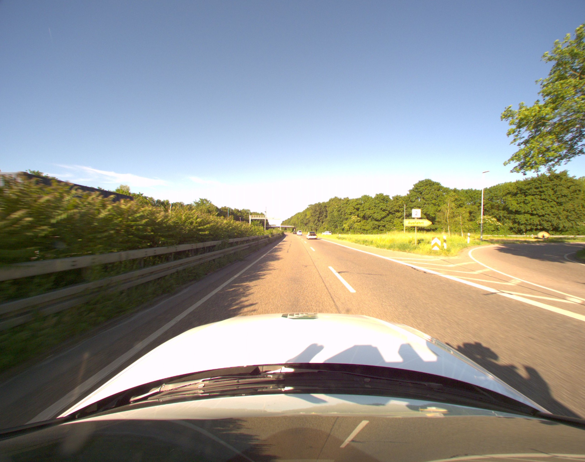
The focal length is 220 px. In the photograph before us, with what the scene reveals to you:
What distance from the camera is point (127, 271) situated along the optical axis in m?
4.51

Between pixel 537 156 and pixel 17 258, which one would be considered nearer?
pixel 17 258

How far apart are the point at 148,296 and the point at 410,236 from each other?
23.6 meters

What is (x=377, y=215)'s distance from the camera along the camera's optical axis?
7311 cm

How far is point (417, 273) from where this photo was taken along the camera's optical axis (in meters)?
7.80

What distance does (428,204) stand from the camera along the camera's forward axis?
62.3 m

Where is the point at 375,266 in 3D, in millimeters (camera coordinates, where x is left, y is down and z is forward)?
(-3430, 1555, 9494)

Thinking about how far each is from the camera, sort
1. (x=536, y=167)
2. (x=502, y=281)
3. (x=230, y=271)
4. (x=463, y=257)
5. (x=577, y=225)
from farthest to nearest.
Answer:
(x=577, y=225)
(x=536, y=167)
(x=463, y=257)
(x=230, y=271)
(x=502, y=281)

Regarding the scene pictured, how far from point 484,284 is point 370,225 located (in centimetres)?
7421

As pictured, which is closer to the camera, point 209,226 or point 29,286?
point 29,286

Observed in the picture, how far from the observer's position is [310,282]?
6.62 meters

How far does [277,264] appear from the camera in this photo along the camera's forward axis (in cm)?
1009

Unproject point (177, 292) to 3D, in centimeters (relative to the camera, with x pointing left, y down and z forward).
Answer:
(312, 163, 575)

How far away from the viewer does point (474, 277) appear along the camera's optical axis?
7111mm

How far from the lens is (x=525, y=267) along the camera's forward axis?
31.4ft

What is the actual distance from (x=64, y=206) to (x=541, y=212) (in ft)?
247

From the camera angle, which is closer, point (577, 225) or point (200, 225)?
point (200, 225)

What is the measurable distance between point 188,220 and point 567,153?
25.6 m

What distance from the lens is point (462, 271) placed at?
817 cm

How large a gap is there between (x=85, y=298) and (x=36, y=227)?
1.35 metres

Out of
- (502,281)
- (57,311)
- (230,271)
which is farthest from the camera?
(230,271)

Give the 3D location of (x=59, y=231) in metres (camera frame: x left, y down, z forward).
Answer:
(3.93, 0.03, 3.63)

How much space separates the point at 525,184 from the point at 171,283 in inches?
3022
